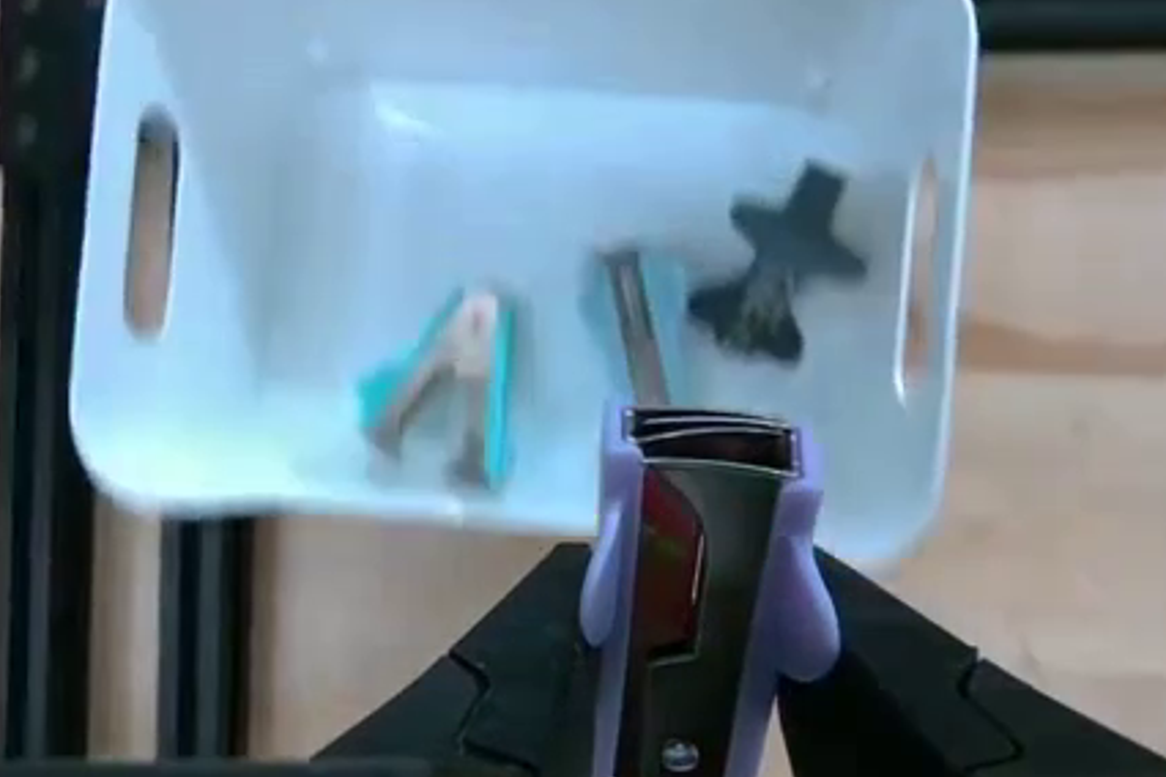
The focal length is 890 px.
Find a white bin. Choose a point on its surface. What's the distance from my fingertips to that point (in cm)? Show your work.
Where the fingertips would meet: at (683, 603), depth ~ 11.0 cm
White bin: at (239, 110), depth ~ 25.1 cm
Forward = object depth - fingertip depth = 25.1 - 11.0 = 14.1 cm
Right of the fingertips ~ -11.3 cm
Down from the fingertips ~ -11.5 cm
Total distance = sqrt(forward**2 + right**2 + down**2) = sqrt(14.1**2 + (-11.3)**2 + (-11.5)**2) = 21.4 cm
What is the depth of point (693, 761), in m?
0.096
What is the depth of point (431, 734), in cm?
6.2
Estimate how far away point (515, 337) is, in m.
0.279
